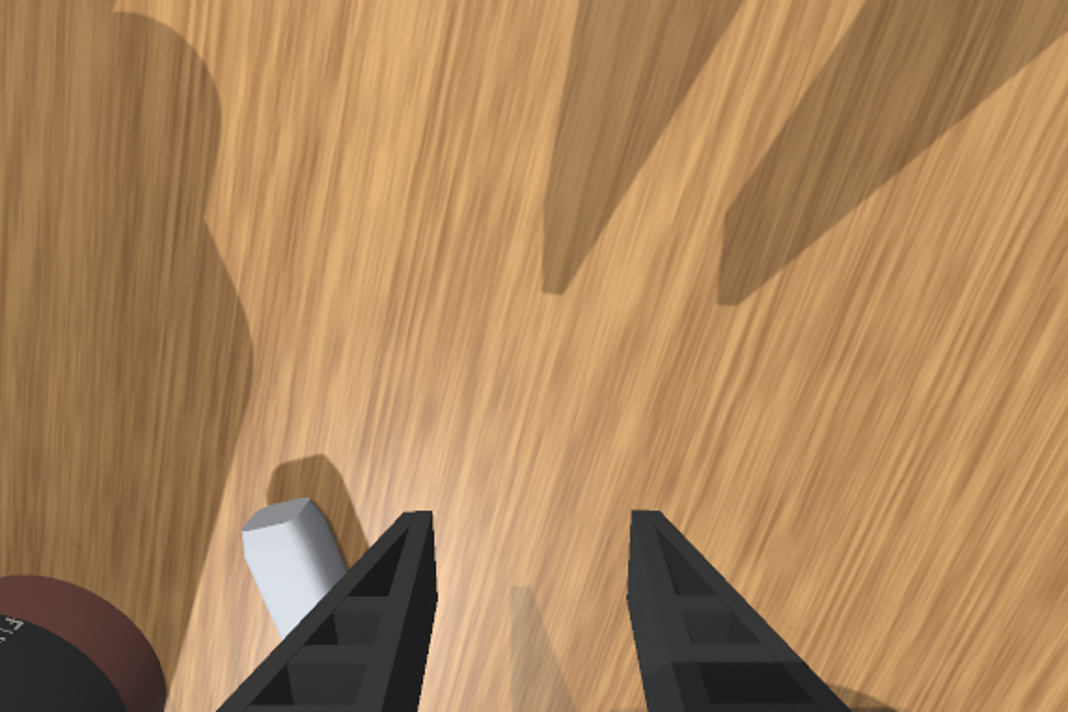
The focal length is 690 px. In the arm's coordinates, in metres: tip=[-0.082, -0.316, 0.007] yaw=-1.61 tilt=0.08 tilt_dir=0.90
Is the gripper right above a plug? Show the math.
Plug: pixel (291, 560)
Going straight down, the gripper lands at: (545, 438)
Offset right in the image ≈ -0.056 m
Offset up in the image ≈ -0.025 m
Image right, in the arm's axes = (cos(yaw), sin(yaw)) = (cos(-1.61), sin(-1.61)) = (-0.039, -0.999)
Image up, in the arm's axes = (-sin(yaw), cos(yaw)) = (0.999, -0.039)
Move = offset right × image right + offset up × image up = -0.056 × (-0.039, -0.999) + (-0.025) × (0.999, -0.039) = (-0.023, 0.057) m
Target = tip + move = (-0.082, -0.316) + (-0.023, 0.057) = (-0.105, -0.259) m
Length of the move = √((-0.023)² + 0.057²) = 0.061 m
Lined up (within 0.02 m)? 0.061 ≥ 0.02, so no
